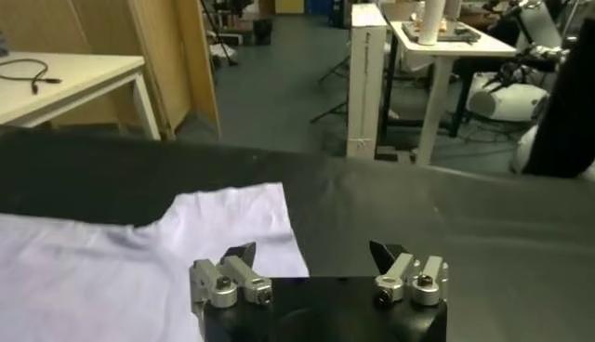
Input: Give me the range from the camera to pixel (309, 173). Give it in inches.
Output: 18.6 in
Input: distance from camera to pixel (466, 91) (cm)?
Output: 197.4 cm
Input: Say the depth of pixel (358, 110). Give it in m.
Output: 1.165 m
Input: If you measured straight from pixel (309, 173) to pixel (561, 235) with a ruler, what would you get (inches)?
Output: 12.7 in
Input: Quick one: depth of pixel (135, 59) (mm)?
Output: 1117 mm
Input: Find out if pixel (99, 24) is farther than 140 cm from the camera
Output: Yep
